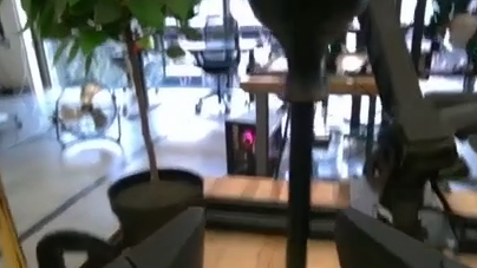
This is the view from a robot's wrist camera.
Give the two-axis move, ignoring depth, that centers the gripper on the stem @ 129,31. Measure in inches. Round it.

left: 5 inches; up: 2 inches

Forward gap along the approach axis between gripper tips and the stem @ 129,31 (inches)? Round it.

12 inches

